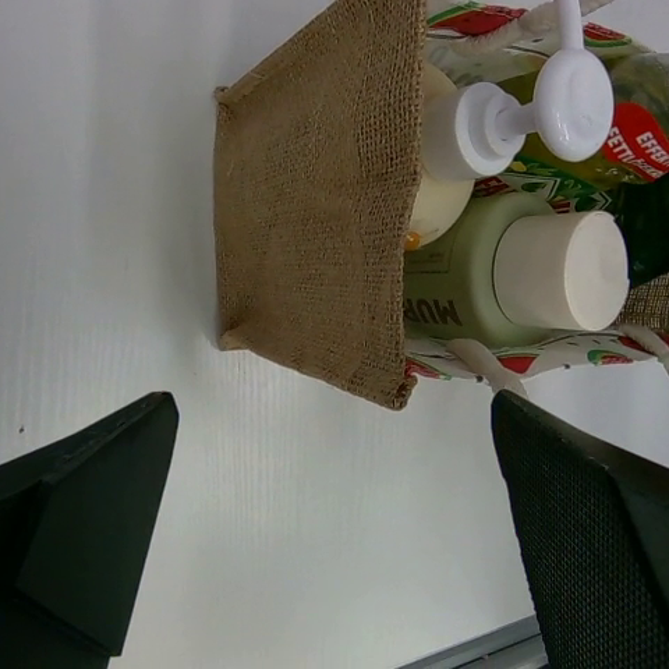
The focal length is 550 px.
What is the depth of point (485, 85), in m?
0.175
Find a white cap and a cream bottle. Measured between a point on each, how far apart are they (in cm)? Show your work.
White cap: pixel (560, 265), depth ~ 20.1 cm
Cream bottle: pixel (520, 272), depth ~ 21.4 cm
Difference in the image plane ~ 1.0 cm
Depth difference = 21.4 - 20.1 = 1.3 cm
Total distance = sqrt(difference in the image plane**2 + depth difference**2) = sqrt(1.0**2 + 1.3**2) = 1.6 cm
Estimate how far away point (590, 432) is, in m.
0.474
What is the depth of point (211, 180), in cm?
29.3
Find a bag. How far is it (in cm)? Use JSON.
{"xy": [315, 174], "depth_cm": 20.5}
